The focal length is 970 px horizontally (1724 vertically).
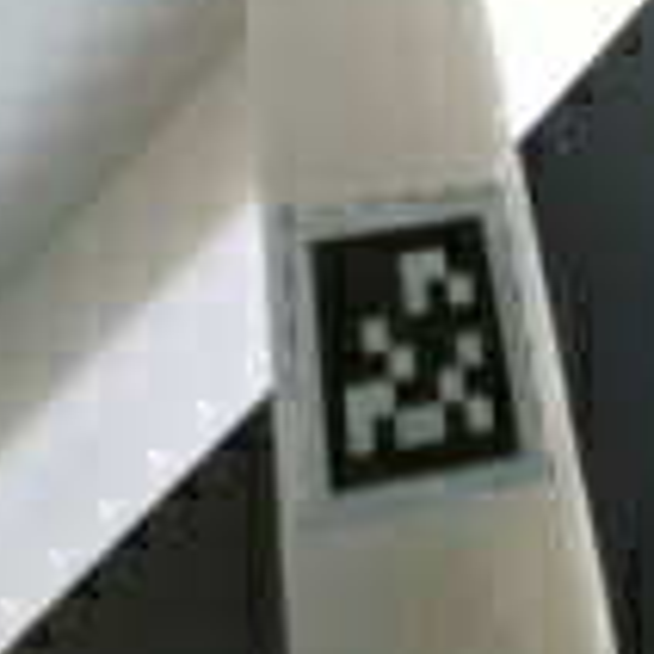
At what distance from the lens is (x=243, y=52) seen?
7.83 inches

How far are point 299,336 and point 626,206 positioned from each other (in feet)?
0.527

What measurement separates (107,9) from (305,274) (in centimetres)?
9.4

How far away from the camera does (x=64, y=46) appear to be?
7.70 inches

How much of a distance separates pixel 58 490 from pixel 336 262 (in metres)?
0.109

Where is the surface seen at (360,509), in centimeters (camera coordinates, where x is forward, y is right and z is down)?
(10.2, 0.3, 1.1)

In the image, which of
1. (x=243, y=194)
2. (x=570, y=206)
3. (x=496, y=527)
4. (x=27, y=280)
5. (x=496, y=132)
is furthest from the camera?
(x=570, y=206)

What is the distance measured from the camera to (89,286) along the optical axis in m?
0.201

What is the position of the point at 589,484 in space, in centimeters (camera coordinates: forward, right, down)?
(29.7, 8.2, 2.8)

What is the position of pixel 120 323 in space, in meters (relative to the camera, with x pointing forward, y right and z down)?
(0.194, -0.039, 0.000)

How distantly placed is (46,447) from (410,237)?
0.109 meters

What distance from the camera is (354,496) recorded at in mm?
103

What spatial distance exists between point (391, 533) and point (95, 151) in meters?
0.122

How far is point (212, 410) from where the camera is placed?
0.204 m

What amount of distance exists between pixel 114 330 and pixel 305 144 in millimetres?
83

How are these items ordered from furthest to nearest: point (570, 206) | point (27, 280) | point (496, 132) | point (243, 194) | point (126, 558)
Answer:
point (126, 558)
point (570, 206)
point (27, 280)
point (243, 194)
point (496, 132)

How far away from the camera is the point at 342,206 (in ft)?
0.387

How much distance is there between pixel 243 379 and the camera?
0.202 meters

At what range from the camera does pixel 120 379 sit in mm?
197

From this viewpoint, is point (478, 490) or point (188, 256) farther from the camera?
point (188, 256)

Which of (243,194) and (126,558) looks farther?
(126,558)

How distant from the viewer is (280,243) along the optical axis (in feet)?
0.382

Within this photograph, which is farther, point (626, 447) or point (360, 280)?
point (626, 447)
